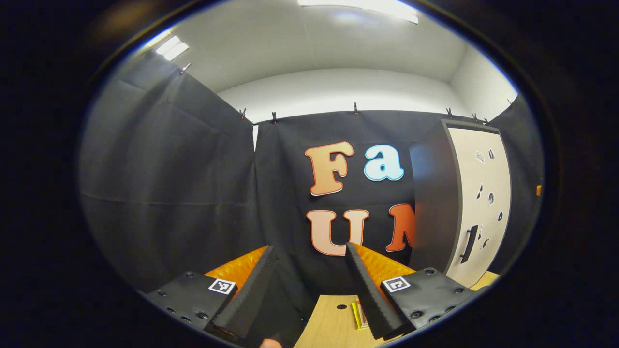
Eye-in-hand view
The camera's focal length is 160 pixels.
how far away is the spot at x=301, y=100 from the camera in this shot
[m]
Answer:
0.896 meters
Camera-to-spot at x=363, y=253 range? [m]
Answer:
0.112 meters
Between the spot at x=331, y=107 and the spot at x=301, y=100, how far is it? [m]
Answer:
0.205 meters
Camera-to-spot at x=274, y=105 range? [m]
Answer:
0.924 meters
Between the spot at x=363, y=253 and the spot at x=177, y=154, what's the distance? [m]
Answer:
0.591 meters
